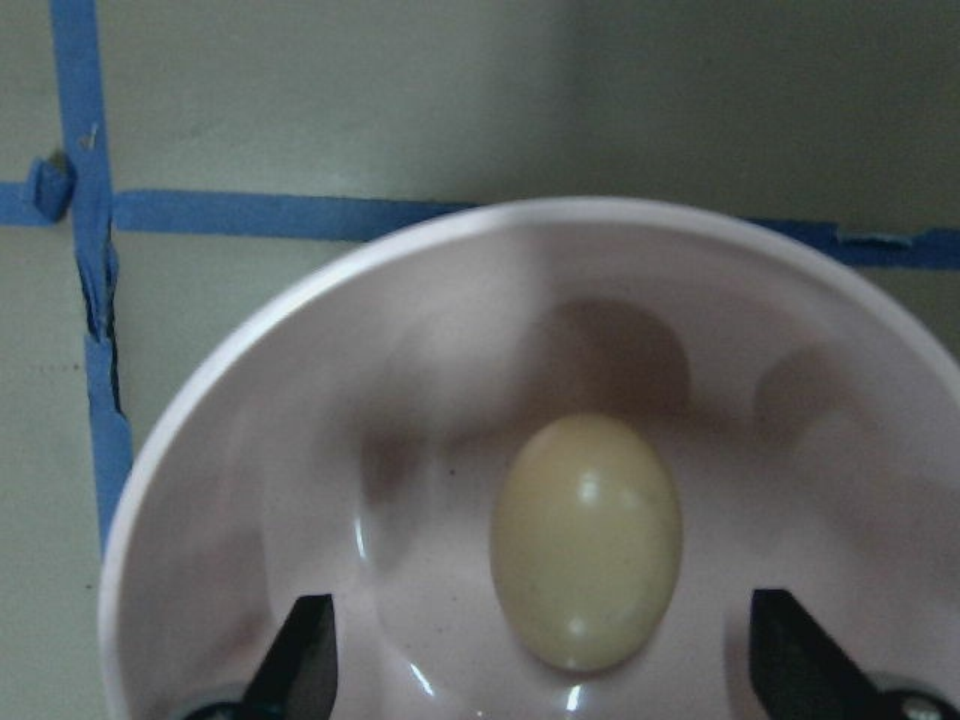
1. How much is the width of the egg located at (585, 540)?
4 cm wide.
